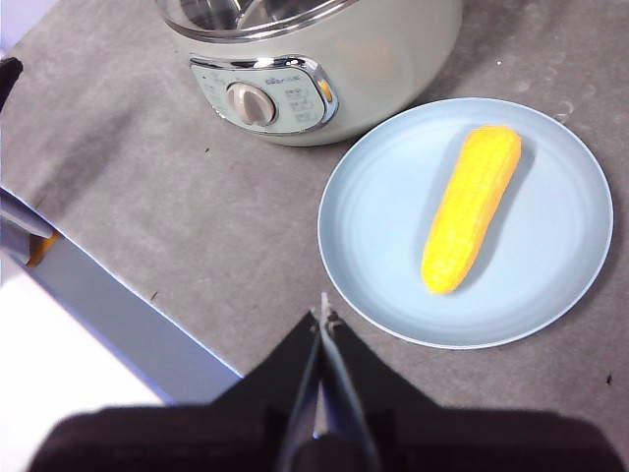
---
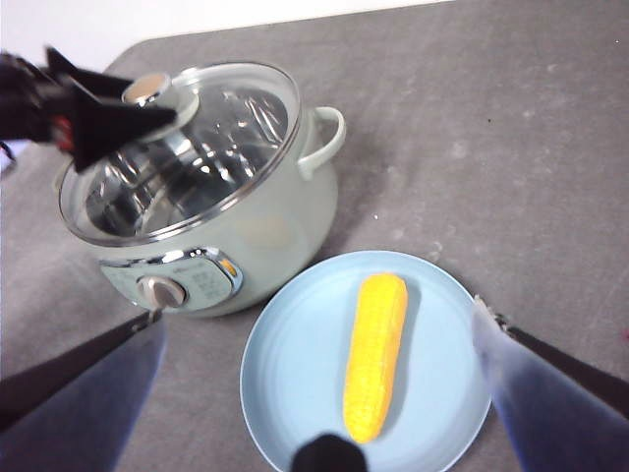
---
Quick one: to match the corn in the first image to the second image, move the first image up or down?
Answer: down
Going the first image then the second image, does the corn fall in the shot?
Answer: yes
